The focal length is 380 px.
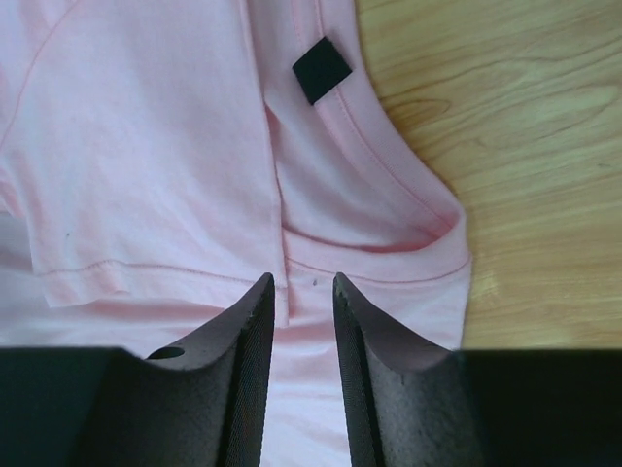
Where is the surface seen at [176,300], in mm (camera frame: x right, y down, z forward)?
(-78, 41, 225)

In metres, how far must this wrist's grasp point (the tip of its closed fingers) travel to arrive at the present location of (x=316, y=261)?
0.034

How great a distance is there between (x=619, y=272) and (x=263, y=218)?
15.0 centimetres

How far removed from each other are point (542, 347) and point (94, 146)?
0.781ft

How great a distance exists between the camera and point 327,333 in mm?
205

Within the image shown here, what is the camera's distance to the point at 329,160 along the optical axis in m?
0.158

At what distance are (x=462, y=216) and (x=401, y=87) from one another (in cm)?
5.7

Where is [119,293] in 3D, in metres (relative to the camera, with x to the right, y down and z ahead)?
(-0.119, 0.039, 0.238)

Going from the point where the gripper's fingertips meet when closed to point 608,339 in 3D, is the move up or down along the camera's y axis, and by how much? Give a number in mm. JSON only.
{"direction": "down", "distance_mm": 27}

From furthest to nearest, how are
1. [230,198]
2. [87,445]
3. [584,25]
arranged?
[230,198] → [584,25] → [87,445]

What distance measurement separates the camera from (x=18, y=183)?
0.215 m

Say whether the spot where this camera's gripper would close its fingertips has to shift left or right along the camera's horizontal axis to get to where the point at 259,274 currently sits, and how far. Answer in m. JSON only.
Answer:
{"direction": "left", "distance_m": 0.023}

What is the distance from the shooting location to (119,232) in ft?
0.693

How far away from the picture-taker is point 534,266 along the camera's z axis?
157 mm

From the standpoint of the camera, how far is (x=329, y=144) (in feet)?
0.508

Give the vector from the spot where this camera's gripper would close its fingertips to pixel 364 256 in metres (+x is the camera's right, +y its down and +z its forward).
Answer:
(0.028, -0.009, 0.025)

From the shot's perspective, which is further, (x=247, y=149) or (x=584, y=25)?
(x=247, y=149)

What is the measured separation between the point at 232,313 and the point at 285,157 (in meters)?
0.080

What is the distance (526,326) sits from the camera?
172mm

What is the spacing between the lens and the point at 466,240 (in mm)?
161

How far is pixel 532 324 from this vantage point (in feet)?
0.561

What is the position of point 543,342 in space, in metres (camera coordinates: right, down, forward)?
(0.111, 0.052, 0.173)

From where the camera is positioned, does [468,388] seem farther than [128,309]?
No

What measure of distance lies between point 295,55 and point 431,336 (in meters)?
0.144

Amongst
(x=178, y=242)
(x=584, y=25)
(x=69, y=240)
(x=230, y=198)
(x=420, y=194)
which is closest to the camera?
(x=584, y=25)

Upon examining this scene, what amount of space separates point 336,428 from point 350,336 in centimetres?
18.6

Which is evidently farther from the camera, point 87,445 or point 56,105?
point 56,105
